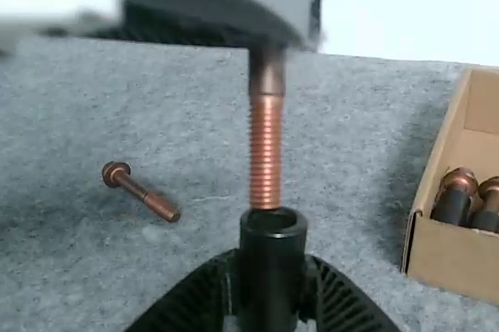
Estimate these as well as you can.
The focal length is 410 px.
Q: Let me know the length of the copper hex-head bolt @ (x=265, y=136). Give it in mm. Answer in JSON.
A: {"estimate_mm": 42}
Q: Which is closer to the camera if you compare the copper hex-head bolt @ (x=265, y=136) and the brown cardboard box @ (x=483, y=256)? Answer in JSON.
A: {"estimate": "copper hex-head bolt"}
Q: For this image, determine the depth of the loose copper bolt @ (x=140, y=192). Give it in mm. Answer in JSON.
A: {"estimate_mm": 268}
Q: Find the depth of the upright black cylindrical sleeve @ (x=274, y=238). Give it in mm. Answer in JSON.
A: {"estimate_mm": 107}
